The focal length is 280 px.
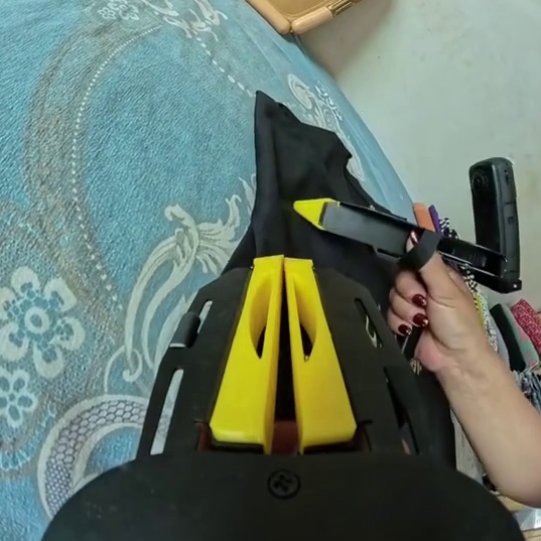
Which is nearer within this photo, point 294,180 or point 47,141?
point 47,141

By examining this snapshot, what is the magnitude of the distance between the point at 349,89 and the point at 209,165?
887mm

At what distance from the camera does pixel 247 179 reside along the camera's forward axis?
278 mm

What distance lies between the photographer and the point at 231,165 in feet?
0.866

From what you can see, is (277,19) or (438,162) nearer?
(277,19)

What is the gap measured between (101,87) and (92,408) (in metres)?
0.219

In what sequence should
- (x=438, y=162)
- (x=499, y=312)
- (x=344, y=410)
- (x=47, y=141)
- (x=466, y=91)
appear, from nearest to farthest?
(x=344, y=410), (x=47, y=141), (x=466, y=91), (x=438, y=162), (x=499, y=312)

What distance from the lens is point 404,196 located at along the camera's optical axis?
985 mm

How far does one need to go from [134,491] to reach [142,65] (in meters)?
0.304

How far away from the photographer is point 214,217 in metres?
0.224

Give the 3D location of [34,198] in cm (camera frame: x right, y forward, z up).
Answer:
(-12.7, 11.8, 3.8)

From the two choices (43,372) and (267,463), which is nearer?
(267,463)

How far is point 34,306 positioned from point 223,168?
0.196m

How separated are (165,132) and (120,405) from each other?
202 mm

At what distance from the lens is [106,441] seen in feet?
0.359

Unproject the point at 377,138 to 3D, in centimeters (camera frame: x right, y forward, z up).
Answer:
(41.1, 98.1, 51.3)

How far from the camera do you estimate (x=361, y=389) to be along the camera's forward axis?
0.069 metres

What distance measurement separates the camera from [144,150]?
18.8 centimetres

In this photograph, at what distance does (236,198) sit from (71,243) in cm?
15.4

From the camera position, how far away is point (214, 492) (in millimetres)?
46

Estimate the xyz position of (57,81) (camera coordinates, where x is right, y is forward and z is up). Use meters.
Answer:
(-0.152, 0.139, 0.133)

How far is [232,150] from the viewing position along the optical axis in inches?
10.82

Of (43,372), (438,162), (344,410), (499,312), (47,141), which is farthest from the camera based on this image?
(499,312)
